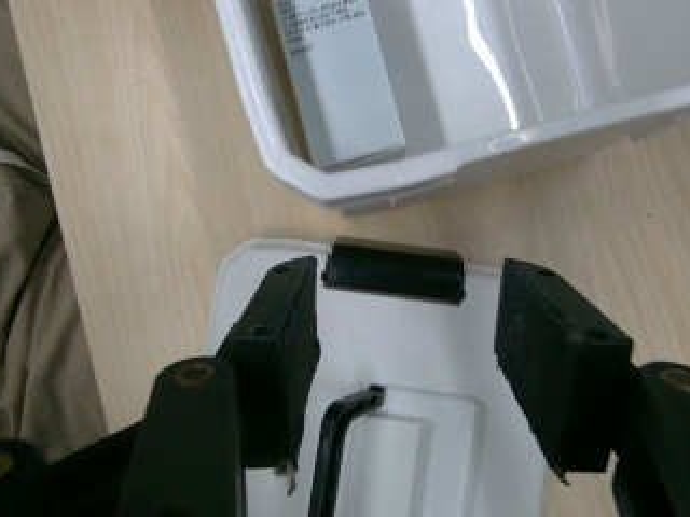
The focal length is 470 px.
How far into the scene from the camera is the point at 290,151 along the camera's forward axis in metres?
0.12

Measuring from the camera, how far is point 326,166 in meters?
0.17

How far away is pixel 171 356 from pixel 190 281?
4.3cm

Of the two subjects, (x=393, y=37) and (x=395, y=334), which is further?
(x=393, y=37)

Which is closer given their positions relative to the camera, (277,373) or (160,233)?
(277,373)

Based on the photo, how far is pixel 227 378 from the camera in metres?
0.07

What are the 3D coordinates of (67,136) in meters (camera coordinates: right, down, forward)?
(-0.155, -0.068, 0.267)

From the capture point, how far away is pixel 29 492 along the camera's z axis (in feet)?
0.17

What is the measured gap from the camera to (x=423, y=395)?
0.765ft

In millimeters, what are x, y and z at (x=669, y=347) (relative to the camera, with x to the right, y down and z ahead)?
(181, 50, 253)

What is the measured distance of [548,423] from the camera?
0.08 m

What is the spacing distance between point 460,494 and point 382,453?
0.148 ft

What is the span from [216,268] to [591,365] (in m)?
0.22

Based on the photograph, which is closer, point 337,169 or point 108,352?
point 337,169

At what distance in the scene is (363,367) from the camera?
231mm

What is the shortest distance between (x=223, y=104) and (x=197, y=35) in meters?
0.04

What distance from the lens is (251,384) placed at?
74 millimetres
